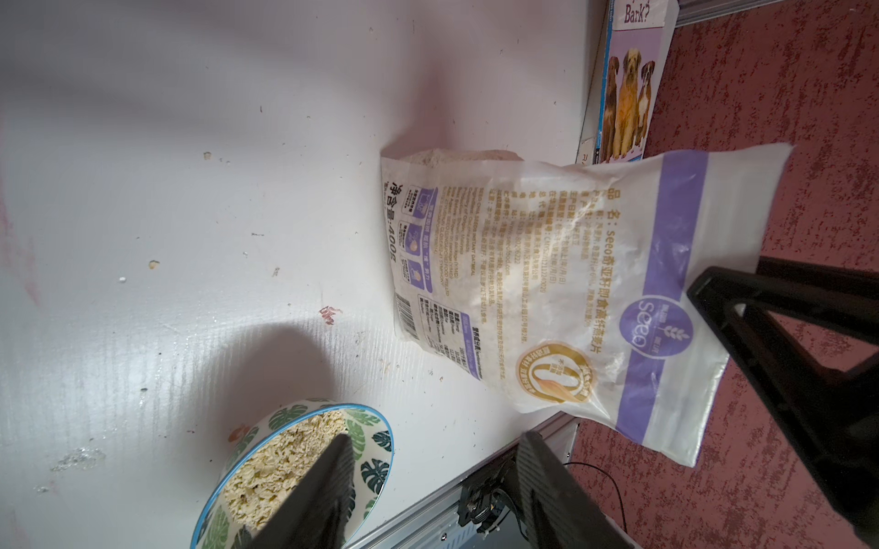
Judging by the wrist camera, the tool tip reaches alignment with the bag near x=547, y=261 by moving up.
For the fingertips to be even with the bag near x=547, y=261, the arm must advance 3.1 inches.
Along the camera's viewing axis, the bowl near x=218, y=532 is 6.9 inches out.
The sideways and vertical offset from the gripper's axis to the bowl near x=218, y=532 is 4.9 inches left and 4.6 inches down.
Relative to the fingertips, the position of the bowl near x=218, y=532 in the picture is lower.
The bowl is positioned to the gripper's left.
